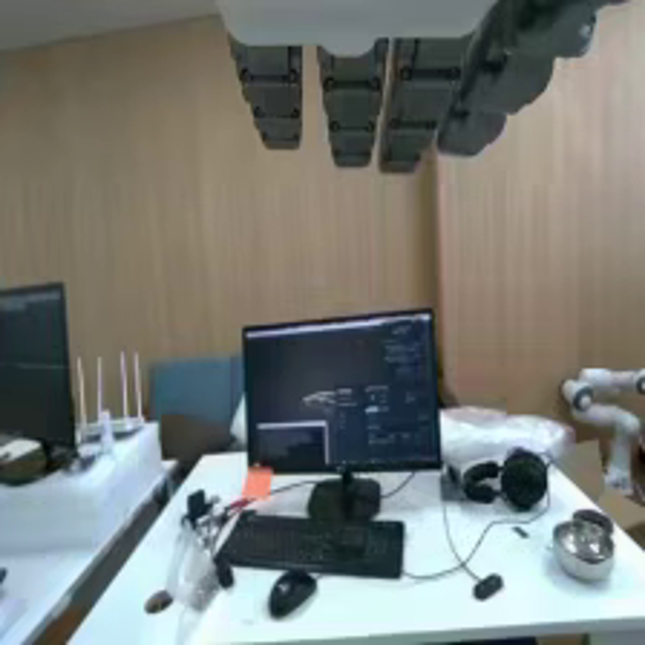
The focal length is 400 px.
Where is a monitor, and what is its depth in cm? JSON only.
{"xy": [344, 390], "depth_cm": 109.8}
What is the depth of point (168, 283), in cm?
292.5
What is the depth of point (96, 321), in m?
2.988
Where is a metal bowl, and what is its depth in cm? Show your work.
Position in the image: (583, 545)
Edge pixels: (554, 549), (611, 549)
Span in the image = 611 - 554 = 57 px
Physical span: about 10.9 cm
Distance from the camera = focal length * physical span / span in the image = 400 * 10.9 / 57 = 76.5 cm
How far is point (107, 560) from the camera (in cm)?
113.0
